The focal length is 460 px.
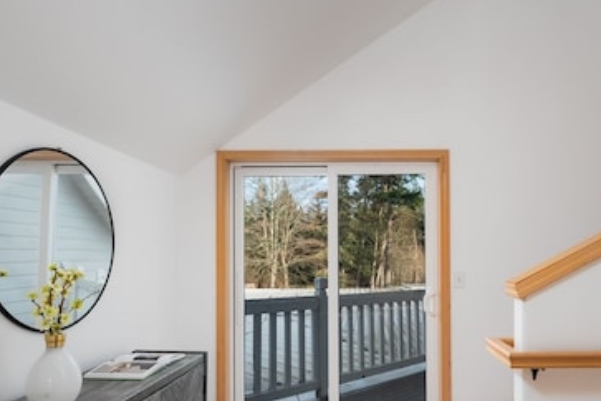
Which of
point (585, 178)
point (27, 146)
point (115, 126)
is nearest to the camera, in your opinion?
point (27, 146)

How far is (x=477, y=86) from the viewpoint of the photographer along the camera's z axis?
10.1 feet

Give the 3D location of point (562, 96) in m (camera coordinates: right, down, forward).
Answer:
(1.75, -0.68, 2.99)

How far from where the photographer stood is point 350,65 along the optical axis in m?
3.21

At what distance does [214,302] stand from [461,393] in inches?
69.8

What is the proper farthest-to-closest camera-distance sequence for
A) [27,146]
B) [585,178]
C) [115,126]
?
[585,178] > [115,126] > [27,146]

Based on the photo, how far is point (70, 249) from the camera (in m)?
2.18

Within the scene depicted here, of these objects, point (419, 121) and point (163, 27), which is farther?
point (419, 121)

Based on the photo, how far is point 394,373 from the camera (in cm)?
312

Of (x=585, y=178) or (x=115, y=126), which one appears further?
(x=585, y=178)

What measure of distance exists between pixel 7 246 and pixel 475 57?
2829 millimetres

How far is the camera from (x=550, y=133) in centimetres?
297

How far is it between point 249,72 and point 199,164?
35.6 inches

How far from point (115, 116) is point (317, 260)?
1554mm

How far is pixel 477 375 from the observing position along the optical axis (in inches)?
112

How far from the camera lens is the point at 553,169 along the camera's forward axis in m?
2.94

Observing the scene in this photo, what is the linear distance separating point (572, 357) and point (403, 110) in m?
2.03

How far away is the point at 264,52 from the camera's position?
2.58 metres

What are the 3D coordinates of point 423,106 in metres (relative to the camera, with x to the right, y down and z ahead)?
(0.84, -0.62, 3.14)

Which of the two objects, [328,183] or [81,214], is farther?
[328,183]

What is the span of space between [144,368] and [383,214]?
1.82 metres

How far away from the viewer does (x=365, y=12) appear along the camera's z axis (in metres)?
2.85

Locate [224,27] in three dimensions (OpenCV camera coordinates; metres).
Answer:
(-0.32, -0.76, 2.23)
